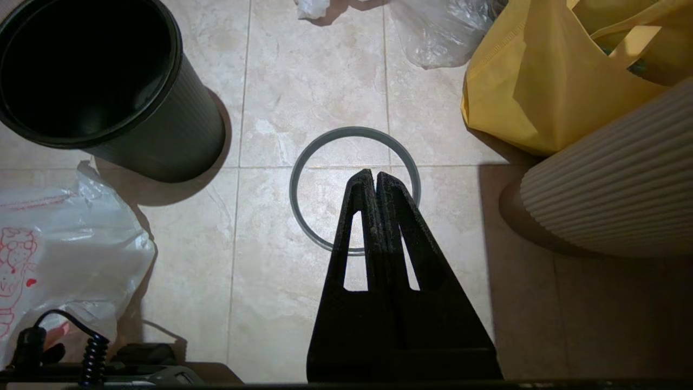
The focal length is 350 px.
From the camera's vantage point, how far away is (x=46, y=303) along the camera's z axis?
53.3 centimetres

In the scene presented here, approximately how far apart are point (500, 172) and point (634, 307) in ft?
1.137

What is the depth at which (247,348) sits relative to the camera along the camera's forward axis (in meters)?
0.614

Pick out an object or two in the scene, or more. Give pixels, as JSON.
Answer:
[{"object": "hoop", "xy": [303, 162]}]

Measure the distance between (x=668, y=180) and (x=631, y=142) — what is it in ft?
0.171

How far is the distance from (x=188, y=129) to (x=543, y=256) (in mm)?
673

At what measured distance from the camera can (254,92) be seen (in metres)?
0.724

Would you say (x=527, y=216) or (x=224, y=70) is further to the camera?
(x=224, y=70)

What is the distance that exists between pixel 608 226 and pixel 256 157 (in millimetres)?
590

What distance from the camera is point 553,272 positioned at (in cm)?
64.9

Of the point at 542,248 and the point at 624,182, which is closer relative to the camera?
the point at 624,182

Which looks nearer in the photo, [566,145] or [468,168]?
[566,145]

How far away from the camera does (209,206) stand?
2.216 ft

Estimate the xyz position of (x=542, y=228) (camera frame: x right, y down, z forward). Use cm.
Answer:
(32.8, 5.6, 58.0)

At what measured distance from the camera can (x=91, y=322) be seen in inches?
21.24

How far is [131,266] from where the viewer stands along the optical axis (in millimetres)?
609

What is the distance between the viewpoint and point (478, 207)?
2.211 feet

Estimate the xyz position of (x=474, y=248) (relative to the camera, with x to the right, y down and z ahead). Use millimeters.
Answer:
(241, 101, 657)
